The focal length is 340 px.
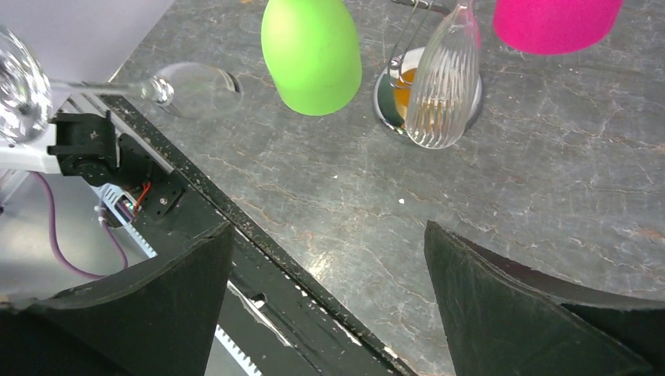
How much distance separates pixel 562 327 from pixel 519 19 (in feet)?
0.830

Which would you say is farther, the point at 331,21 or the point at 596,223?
the point at 596,223

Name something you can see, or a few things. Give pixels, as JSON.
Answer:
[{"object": "ribbed clear glass", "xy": [445, 82]}]

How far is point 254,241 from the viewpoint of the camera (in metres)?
0.488

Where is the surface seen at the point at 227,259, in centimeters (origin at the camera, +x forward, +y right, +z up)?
(14.3, -4.4, -3.0)

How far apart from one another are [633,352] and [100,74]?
0.919 metres

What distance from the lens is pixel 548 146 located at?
1.323ft

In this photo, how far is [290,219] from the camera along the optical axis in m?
0.479

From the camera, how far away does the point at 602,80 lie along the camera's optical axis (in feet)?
1.330

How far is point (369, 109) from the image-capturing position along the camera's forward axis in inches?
19.30

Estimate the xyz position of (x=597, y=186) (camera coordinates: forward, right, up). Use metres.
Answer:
(0.376, 0.300, 0.003)

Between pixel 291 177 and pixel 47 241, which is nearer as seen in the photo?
pixel 291 177

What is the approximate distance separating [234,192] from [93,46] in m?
0.488

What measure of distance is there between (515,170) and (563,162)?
52mm

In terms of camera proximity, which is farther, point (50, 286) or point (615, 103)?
point (50, 286)

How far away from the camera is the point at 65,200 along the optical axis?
0.629m

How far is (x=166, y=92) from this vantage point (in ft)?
0.988

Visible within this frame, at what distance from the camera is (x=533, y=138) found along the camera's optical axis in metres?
0.411
